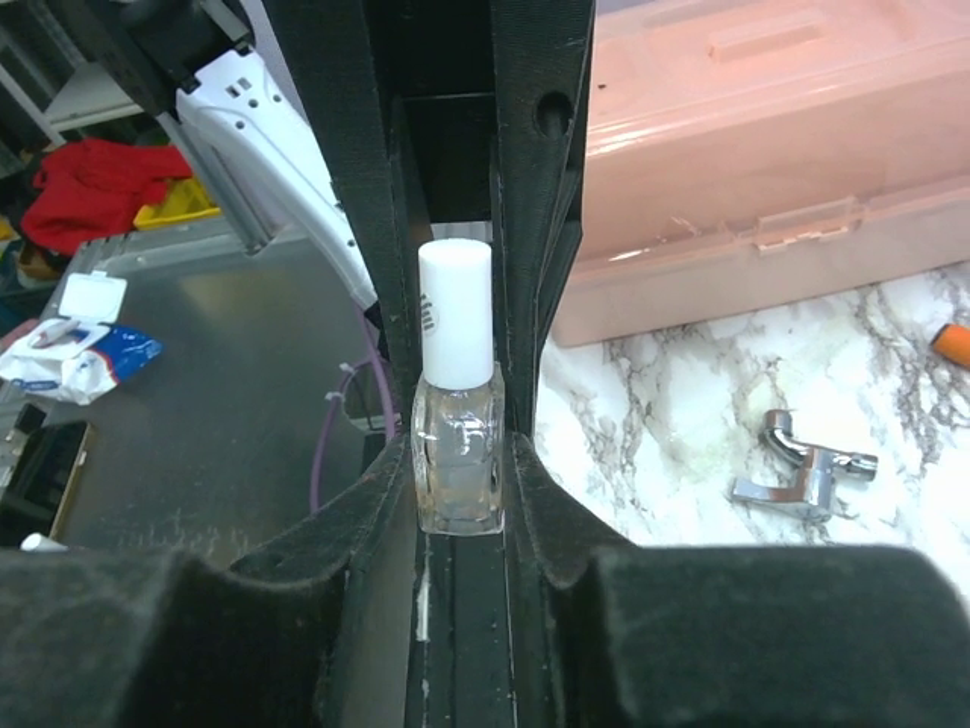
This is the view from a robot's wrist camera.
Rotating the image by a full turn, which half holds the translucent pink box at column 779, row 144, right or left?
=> right
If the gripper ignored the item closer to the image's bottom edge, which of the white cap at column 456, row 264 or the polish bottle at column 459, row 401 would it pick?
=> the white cap
